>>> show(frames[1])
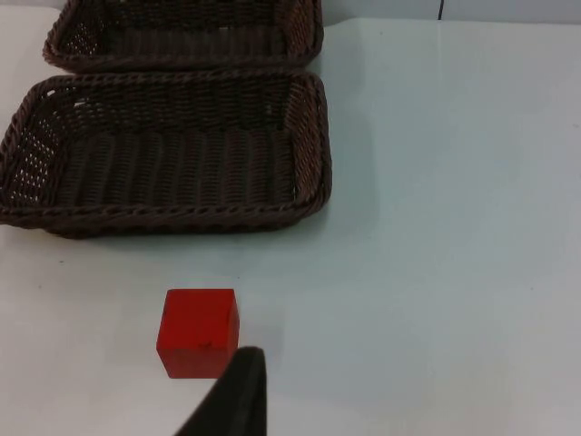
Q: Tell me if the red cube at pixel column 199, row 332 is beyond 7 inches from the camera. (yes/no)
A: yes
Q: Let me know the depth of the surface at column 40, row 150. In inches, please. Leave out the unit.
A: 20.8
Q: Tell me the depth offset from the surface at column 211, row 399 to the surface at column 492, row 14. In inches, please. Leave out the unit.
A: 23.7
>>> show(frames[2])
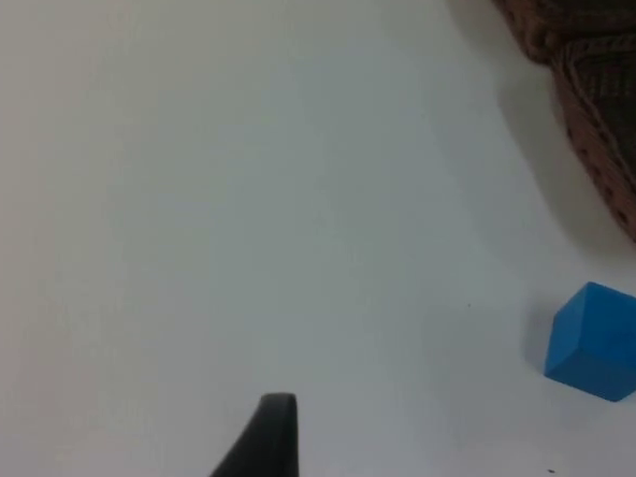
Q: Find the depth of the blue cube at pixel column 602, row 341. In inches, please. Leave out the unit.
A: 15.4
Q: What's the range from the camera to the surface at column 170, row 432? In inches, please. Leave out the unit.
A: 15.0
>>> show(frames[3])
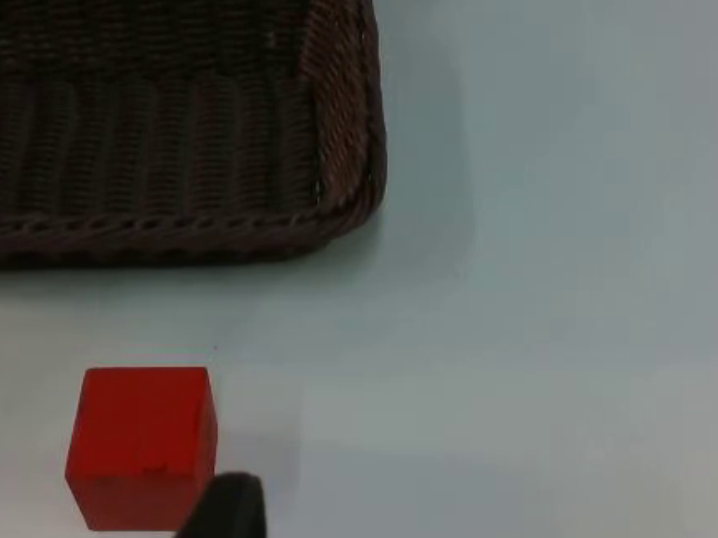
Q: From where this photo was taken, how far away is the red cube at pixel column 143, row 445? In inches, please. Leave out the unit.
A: 14.9
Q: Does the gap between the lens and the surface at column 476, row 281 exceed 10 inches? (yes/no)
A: yes
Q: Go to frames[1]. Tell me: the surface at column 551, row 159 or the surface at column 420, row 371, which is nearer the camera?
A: surface at column 420, row 371
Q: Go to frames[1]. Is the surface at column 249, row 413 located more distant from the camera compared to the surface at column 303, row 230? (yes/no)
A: no
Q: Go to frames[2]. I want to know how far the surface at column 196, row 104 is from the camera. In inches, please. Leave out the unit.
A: 20.3
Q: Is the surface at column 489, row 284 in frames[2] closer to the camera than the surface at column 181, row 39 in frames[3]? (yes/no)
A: yes
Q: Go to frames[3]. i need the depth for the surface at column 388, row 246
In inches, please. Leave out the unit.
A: 19.8
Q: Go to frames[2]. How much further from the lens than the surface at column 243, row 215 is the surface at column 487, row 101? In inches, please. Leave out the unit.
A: 3.4
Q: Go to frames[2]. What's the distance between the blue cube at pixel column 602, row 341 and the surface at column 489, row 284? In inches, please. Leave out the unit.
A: 3.5
